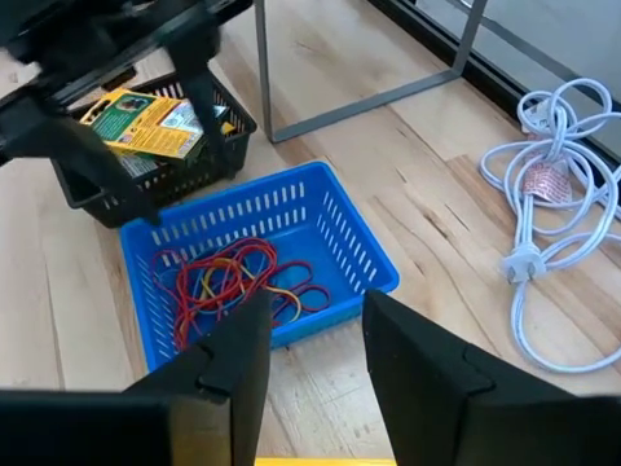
Question: i need the depth for pixel x=377, y=332
Measure in inches.
Answer: I'd estimate 3.7 inches.

Question: Pick the nearer of pixel x=324, y=165 and pixel x=79, y=20.
Answer: Pixel x=79, y=20, it seems.

Question: If you stretched a string from pixel x=544, y=242 straight to pixel x=324, y=165, how long would it be in inches?
Answer: roughly 7.2 inches

Question: Tell me the depth offset from pixel x=18, y=357 to pixel x=544, y=242. Measure in inches.
Answer: By about 2.5 inches.

Question: Find the depth of pixel x=73, y=381. Measure in inches.
Answer: The depth is 10.6 inches.

Question: If you measured straight from pixel x=377, y=332 to pixel x=18, y=357 with a ruler, what would you get in inches?
Answer: Approximately 11.6 inches.

